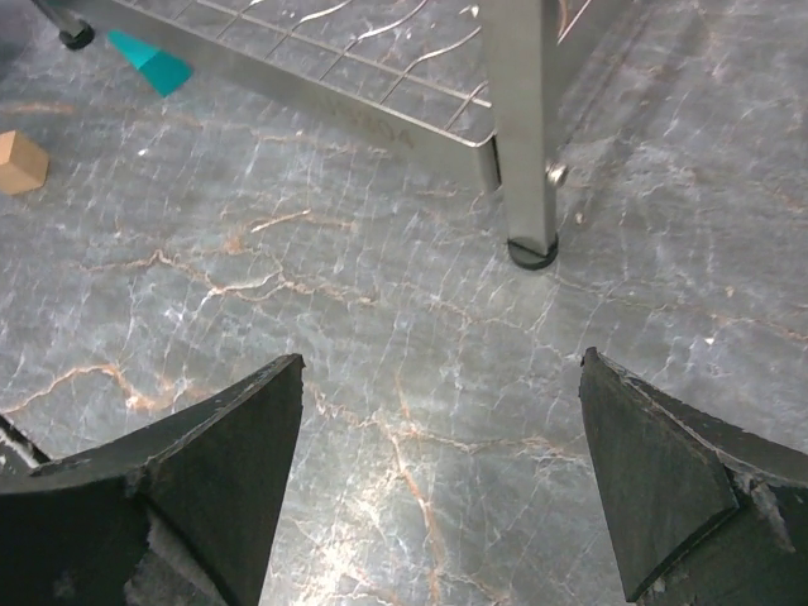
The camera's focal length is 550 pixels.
- After mirroring the image horizontally, which of the two has the larger x coordinate, the teal block at (159, 67) or the wooden cube at (12, 162)?
- The wooden cube.
- If the right half of the photo were blacked out, could you still see the teal block at (159, 67)?
- Yes.
